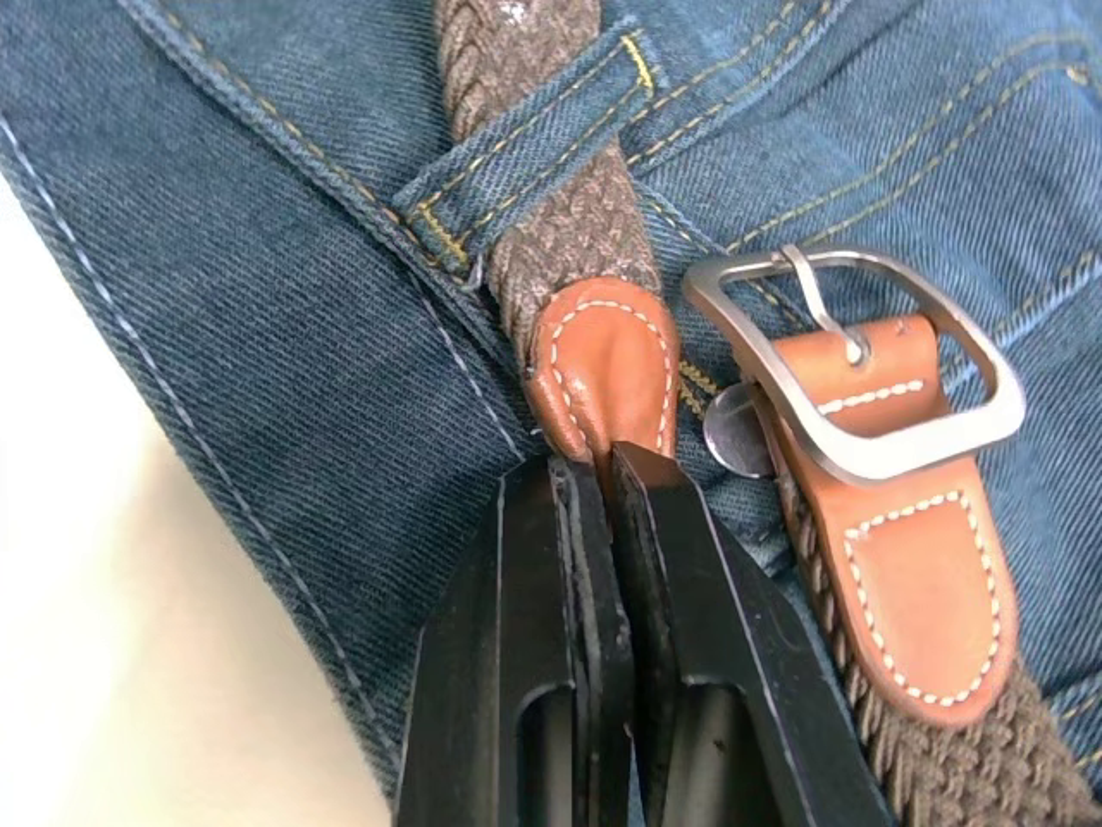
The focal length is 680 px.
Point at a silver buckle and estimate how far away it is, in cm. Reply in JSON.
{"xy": [863, 460], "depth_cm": 9.2}
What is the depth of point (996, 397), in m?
0.10
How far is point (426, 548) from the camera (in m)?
0.09
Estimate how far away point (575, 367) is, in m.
0.09
